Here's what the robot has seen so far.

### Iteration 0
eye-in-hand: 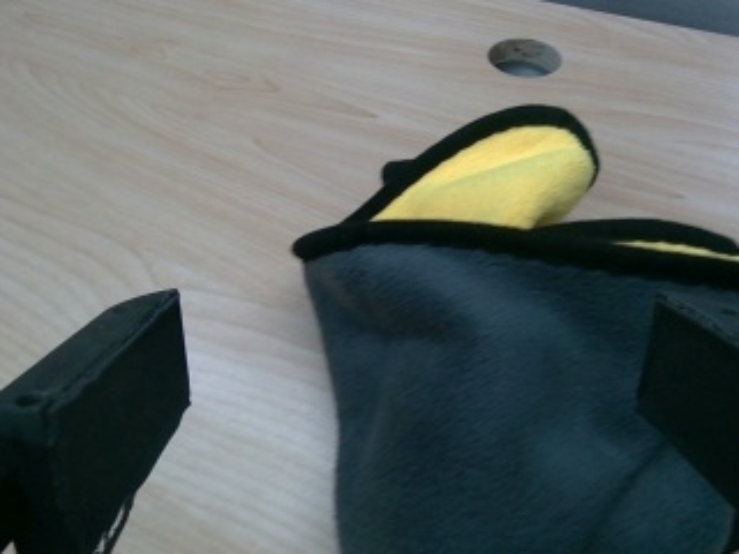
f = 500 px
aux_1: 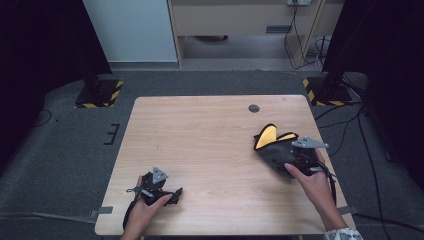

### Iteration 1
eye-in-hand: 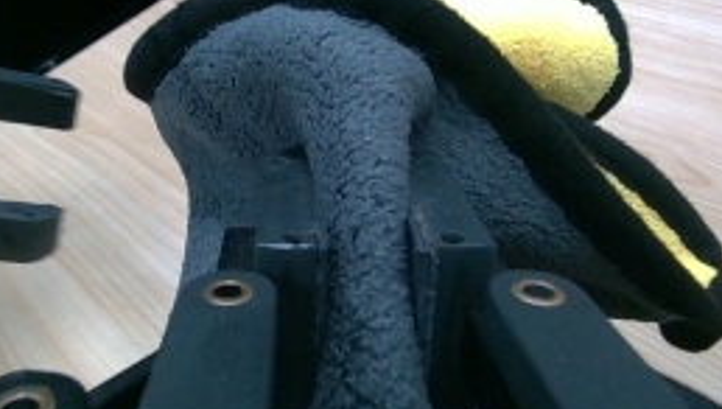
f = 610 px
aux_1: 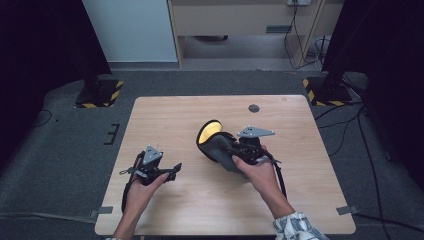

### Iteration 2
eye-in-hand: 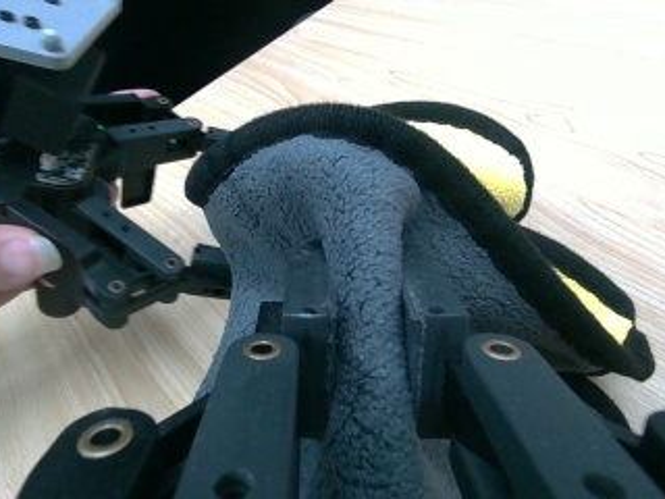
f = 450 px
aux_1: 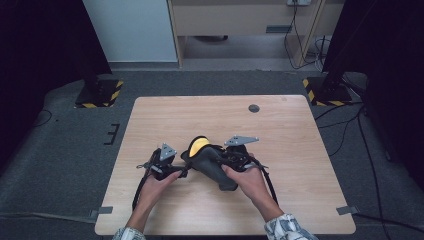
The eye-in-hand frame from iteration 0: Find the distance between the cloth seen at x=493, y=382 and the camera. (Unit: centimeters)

14.5cm

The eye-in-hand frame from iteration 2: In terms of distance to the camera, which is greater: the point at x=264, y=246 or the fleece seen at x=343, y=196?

the point at x=264, y=246

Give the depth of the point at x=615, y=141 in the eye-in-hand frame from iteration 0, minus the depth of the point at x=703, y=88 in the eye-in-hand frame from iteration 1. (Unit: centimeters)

-4.6cm

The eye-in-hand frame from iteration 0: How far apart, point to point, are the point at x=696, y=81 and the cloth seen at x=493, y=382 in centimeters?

29.1cm

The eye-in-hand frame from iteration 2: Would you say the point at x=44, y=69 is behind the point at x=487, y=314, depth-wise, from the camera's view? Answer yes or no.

yes

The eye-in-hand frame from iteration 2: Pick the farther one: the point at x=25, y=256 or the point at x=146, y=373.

the point at x=146, y=373

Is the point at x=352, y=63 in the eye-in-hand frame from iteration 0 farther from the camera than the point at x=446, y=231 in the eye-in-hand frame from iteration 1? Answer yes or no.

yes

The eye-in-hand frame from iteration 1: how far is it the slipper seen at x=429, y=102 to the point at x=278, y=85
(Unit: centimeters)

2.5cm

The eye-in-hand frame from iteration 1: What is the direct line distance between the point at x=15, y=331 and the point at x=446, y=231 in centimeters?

29.2cm

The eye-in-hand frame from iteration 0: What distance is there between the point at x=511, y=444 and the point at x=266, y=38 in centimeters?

34.3cm

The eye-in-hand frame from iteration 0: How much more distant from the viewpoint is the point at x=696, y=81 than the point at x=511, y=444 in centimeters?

17.8cm

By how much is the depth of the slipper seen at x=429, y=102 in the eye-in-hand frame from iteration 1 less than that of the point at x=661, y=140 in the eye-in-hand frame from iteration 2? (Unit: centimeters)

15.5cm

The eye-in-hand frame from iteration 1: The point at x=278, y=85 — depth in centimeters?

9.6cm

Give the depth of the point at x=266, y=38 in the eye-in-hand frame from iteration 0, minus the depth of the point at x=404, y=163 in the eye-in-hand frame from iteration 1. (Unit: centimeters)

28.4cm

